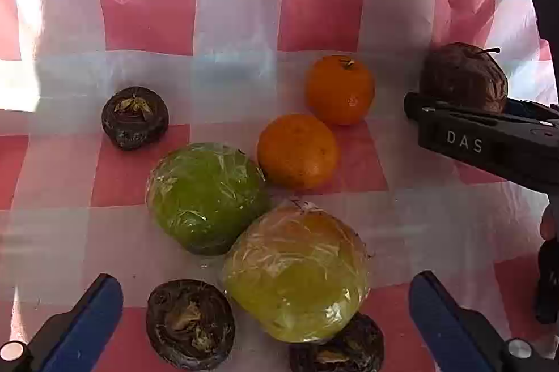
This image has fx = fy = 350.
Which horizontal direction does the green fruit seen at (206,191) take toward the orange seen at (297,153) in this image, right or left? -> Right.
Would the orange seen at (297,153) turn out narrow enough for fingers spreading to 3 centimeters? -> No.
